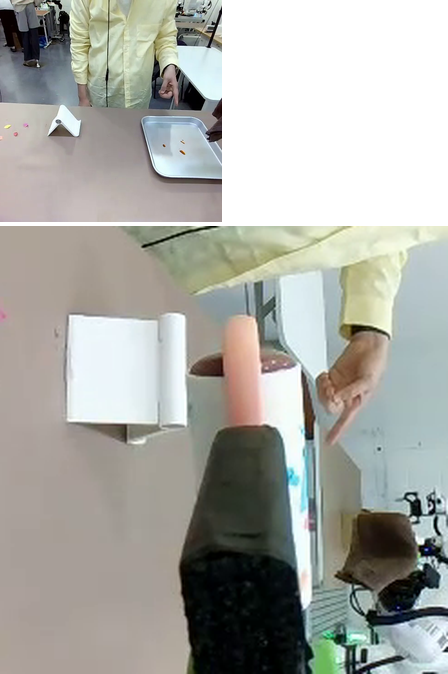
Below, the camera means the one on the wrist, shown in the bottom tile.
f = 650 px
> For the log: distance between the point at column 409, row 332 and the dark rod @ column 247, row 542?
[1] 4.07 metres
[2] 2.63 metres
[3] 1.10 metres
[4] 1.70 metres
[1]
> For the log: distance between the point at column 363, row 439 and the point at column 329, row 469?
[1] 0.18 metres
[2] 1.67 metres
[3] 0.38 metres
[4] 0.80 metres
[2]
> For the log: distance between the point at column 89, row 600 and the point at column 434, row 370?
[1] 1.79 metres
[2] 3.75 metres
[2]
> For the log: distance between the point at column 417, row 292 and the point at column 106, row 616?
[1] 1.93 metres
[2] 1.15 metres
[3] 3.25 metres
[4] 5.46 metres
[3]
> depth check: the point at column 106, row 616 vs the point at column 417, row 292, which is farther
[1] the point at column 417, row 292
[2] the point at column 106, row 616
[1]
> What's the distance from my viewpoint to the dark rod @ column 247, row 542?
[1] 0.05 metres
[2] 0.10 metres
[2]
